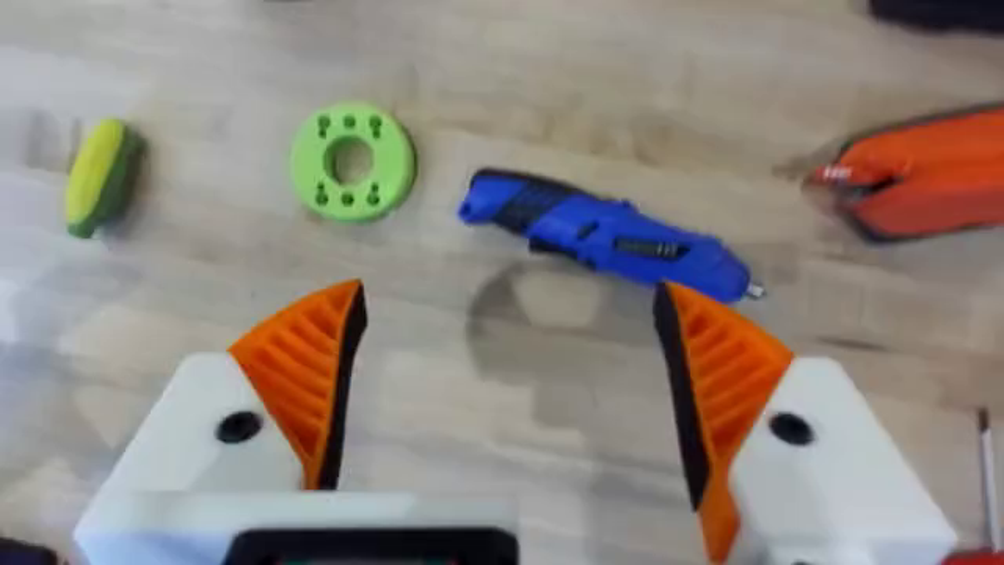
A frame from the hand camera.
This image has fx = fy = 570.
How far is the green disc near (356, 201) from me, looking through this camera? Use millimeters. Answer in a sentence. In this image, the depth of the green disc near (356, 201) is roughly 414 millimeters.
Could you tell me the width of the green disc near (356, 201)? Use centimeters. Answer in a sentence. The breadth of the green disc near (356, 201) is about 9.1 centimeters.
